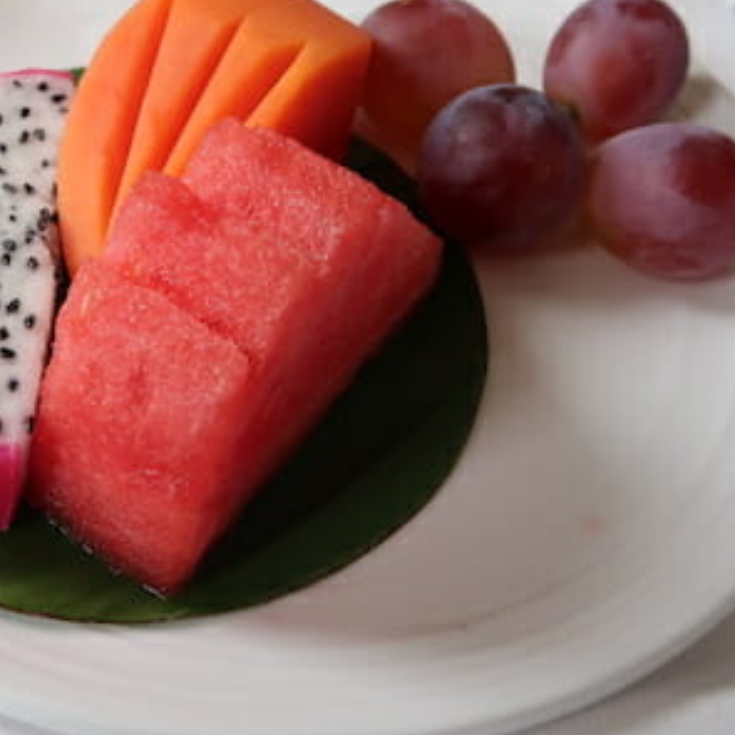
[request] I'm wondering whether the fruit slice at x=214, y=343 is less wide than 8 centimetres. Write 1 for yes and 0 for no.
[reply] 1
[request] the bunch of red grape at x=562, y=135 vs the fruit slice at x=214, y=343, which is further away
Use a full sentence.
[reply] Of the bunch of red grape at x=562, y=135 and the fruit slice at x=214, y=343, the one farther from the camera is the bunch of red grape.
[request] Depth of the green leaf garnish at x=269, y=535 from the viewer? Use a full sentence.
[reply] The camera is separated from the green leaf garnish at x=269, y=535 by 24.5 centimetres.
